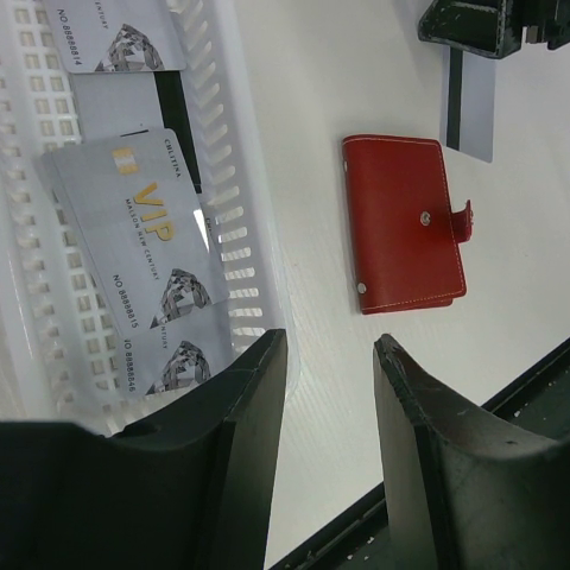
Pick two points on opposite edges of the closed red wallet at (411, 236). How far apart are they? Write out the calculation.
Real size ~ 10.6 cm
Edge pixels: (402, 137), (419, 308)
Apparent size = sqrt((419 - 402)**2 + (308 - 137)**2) = 172 px
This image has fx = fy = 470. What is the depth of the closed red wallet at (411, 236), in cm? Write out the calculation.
Distance = focal length * real size / apparent size = 470 * 10.6 / 172 = 29.0 cm
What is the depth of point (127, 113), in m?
0.21
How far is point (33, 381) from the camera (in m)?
0.16
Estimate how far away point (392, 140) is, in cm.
28.2
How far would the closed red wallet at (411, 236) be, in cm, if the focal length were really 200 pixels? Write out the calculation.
Distance = focal length * real size / apparent size = 200 * 10.6 / 172 = 12.3 cm
